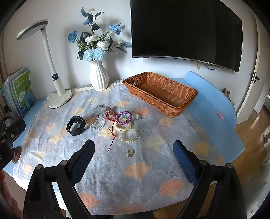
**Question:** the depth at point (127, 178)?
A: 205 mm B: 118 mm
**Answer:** A

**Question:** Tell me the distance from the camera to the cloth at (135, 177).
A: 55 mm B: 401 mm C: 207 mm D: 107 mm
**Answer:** C

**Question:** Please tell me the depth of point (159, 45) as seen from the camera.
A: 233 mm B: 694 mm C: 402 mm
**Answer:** C

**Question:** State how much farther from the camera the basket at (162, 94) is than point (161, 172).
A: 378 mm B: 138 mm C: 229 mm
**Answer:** C

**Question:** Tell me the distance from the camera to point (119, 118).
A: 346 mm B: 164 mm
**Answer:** A

